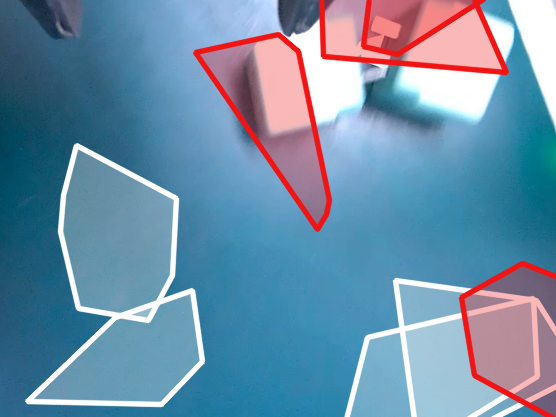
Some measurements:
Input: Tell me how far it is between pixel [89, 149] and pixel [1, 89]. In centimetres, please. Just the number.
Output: 5
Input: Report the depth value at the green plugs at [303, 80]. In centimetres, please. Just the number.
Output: 20
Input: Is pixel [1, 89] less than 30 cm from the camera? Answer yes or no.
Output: Yes
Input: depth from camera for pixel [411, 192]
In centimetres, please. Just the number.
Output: 24
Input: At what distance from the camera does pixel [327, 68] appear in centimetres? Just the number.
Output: 20
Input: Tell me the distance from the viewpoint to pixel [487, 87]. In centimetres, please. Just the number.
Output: 21
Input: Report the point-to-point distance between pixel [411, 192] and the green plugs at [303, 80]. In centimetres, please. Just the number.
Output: 9
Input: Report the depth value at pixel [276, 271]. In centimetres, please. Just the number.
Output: 23
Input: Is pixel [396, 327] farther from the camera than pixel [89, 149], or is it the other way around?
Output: pixel [396, 327]
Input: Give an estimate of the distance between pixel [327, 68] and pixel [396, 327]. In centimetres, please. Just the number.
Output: 15
